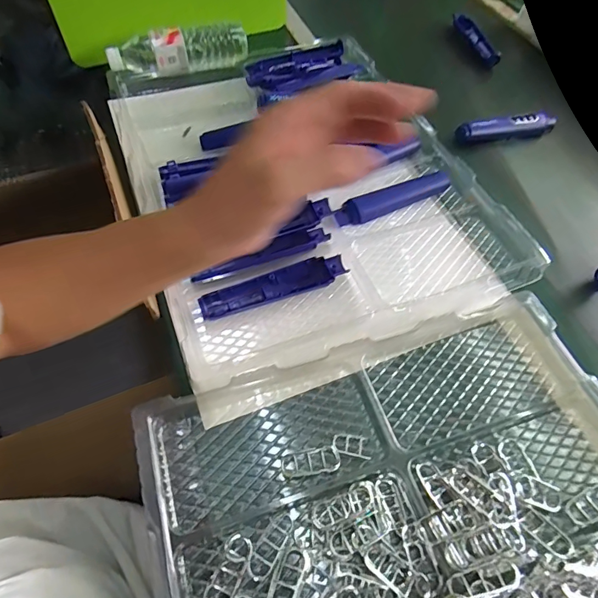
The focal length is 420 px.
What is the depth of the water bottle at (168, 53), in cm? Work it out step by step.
Endpoints: (105, 55), (248, 44)
Physical size ≈ 23.5 cm
Size in pixels = √((248 − 105)² + (55 − 44)²) = 143 px
Distance from the camera = focal length × physical size ÷ size in pixels = 420 × 23.5 ÷ 143 = 69.0 cm
